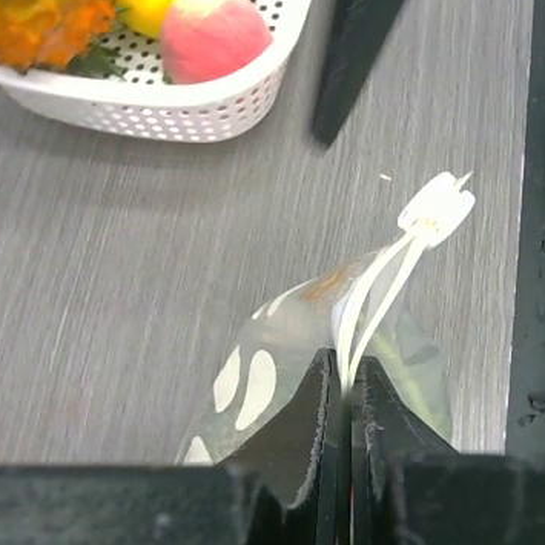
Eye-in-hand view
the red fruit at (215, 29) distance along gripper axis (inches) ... 10.8
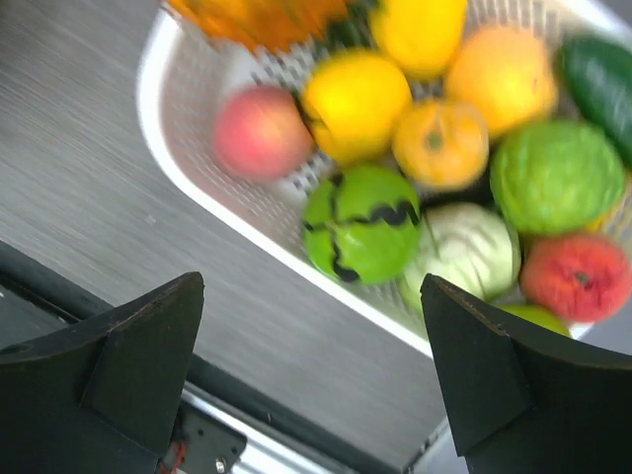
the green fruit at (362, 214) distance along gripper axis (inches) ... 2.8
